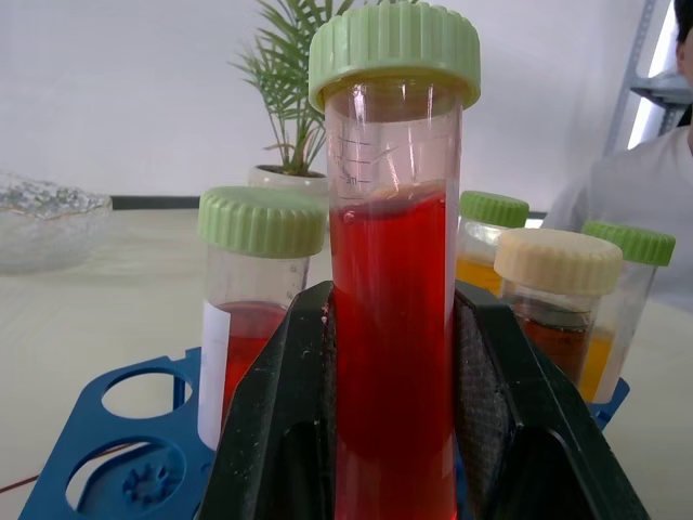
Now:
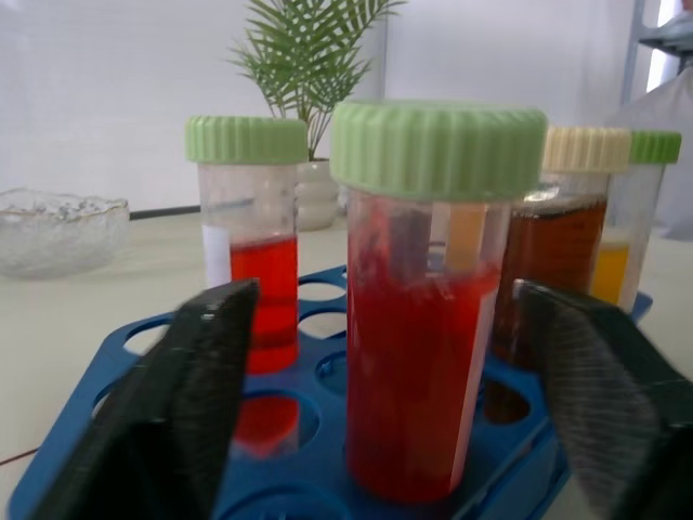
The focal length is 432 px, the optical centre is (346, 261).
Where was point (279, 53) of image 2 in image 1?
[287, 65]
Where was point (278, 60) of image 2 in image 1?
[285, 71]
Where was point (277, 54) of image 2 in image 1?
[284, 66]
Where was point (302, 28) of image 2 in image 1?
hidden
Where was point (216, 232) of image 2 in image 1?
[216, 313]
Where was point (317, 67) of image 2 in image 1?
hidden
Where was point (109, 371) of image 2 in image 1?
[85, 437]
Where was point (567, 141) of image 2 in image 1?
[580, 263]
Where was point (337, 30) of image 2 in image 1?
hidden
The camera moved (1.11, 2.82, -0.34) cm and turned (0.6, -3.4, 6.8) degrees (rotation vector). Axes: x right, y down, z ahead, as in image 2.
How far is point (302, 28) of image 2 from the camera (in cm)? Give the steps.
Match in image 1: hidden, so can't triangulate
Depth by eye ≈ 41.5 cm
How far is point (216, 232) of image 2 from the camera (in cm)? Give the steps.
Match in image 1: (216, 313)
Lens distortion: small
With the camera's turn undone = (216, 313) rotated by (-0.6, 3.4, -6.8) degrees = (250, 330)
Disparity in y = 330 − 232 = 98 px
Pixels from centre = 330 − 261 = 69 px
Depth = (focal length × move down − pixels from centre × move ahead) ÷ disparity = (432 × 2.82 − 69 × (-0.34)) ÷ 98 = (1218.24 − (-23.46)) ÷ 98 = 1241.7 ÷ 98 = 12.7 cm
